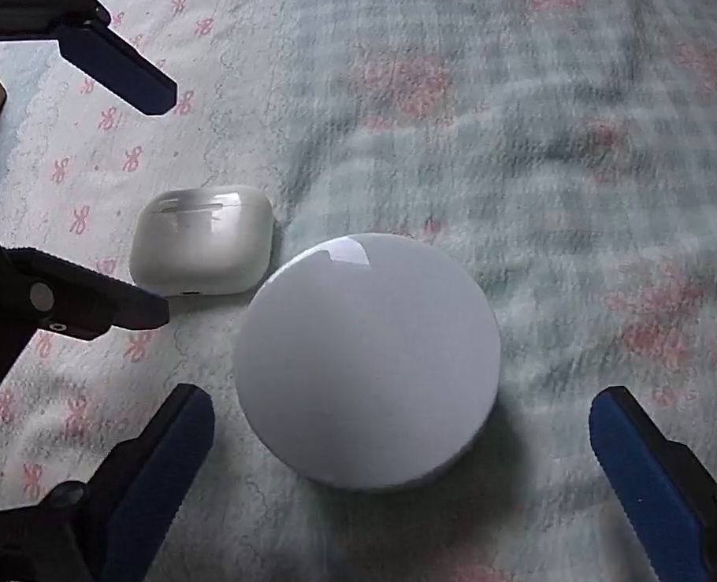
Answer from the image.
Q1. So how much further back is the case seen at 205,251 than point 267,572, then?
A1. Around 0.040 m.

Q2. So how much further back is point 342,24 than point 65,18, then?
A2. Around 0.101 m.

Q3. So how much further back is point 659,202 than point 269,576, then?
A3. Around 0.033 m.

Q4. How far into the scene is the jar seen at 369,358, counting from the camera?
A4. Around 0.118 m.

